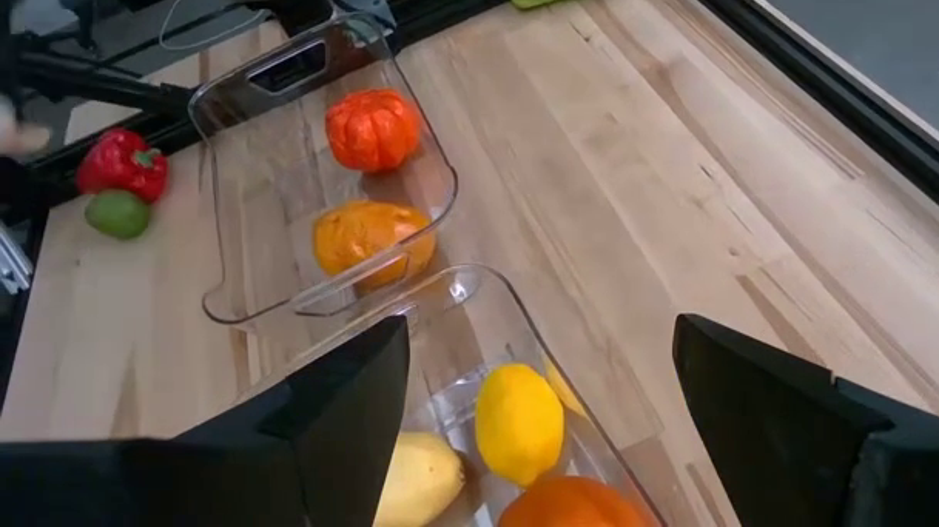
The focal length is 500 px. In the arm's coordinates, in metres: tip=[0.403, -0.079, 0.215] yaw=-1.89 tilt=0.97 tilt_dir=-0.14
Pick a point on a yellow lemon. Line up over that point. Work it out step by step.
Yellow lemon: at (518, 406)
Spot straight below the gripper: (613, 491)
Error right in the picture ≈ -0.045 m
Error up in the picture ≈ 0.039 m
Picture right, in the arm's axes = (cos(yaw), sin(yaw)) = (cos(-1.89), sin(-1.89)) = (-0.314, -0.949)
Picture up, in the arm's axes = (-sin(yaw), cos(yaw)) = (0.949, -0.314)
Move = error right * picture right + error up * picture up = -0.045 * (-0.314, -0.949) + 0.039 * (0.949, -0.314) = (0.051, 0.030) m
Goal = tip + move = (0.403, -0.079) + (0.051, 0.030) = (0.454, -0.049) m
Distance to move = sqrt(0.051^2 + 0.030^2) = 0.059 m
Already lined up (within 0.02 m)? 0.059 >= 0.02, so no
